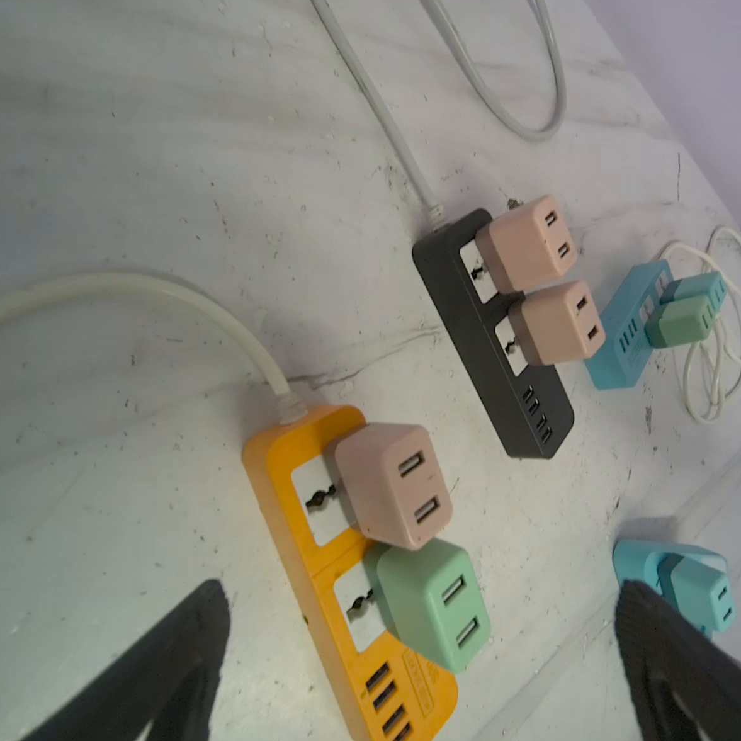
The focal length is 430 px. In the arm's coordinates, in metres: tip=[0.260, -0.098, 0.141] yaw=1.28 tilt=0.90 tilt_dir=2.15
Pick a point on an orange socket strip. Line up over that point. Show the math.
Orange socket strip: pixel (288, 509)
Going straight down, the gripper lands at: (246, 525)
Error right in the image ≈ 0.007 m
Error up in the image ≈ 0.009 m
Image right, in the arm's axes = (cos(yaw), sin(yaw)) = (cos(1.28), sin(1.28)) = (0.287, 0.958)
Image up, in the arm's axes = (-sin(yaw), cos(yaw)) = (-0.958, 0.287)
Move = error right × image right + error up × image up = 0.007 × (0.287, 0.958) + 0.009 × (-0.958, 0.287) = (-0.007, 0.009) m
New position = tip + move = (0.260, -0.098) + (-0.007, 0.009) = (0.253, -0.089) m
Length of the move = √((-0.007)² + 0.009²) = 0.011 m
Lined up before moving (within 0.02 m)? 0.011 < 0.02, so yes
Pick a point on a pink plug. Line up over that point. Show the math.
Pink plug: pixel (394, 482)
Going straight down, the gripper lands at: (246, 525)
Error right in the image ≈ 0.027 m
Error up in the image ≈ 0.021 m
Image right, in the arm's axes = (cos(yaw), sin(yaw)) = (cos(1.28), sin(1.28)) = (0.287, 0.958)
Image up, in the arm's axes = (-sin(yaw), cos(yaw)) = (-0.958, 0.287)
Move = error right × image right + error up × image up = 0.027 × (0.287, 0.958) + 0.021 × (-0.958, 0.287) = (-0.012, 0.032) m
New position = tip + move = (0.260, -0.098) + (-0.012, 0.032) = (0.248, -0.066) m
Length of the move = √((-0.012)² + 0.032²) = 0.034 m
Lined up before moving (within 0.02 m)? 0.034 ≥ 0.02, so no
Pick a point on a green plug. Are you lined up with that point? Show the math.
Green plug: pixel (434, 604)
Going straight down, the gripper lands at: (246, 525)
Error right in the image ≈ 0.047 m
Error up in the image ≈ -0.022 m
Image right, in the arm's axes = (cos(yaw), sin(yaw)) = (cos(1.28), sin(1.28)) = (0.287, 0.958)
Image up, in the arm's axes = (-sin(yaw), cos(yaw)) = (-0.958, 0.287)
Move = error right × image right + error up × image up = 0.047 × (0.287, 0.958) + (-0.022) × (-0.958, 0.287) = (0.035, 0.039) m
New position = tip + move = (0.260, -0.098) + (0.035, 0.039) = (0.295, -0.059) m
Length of the move = √(0.035² + 0.039²) = 0.052 m
Lined up (within 0.02 m)? 0.052 ≥ 0.02, so no
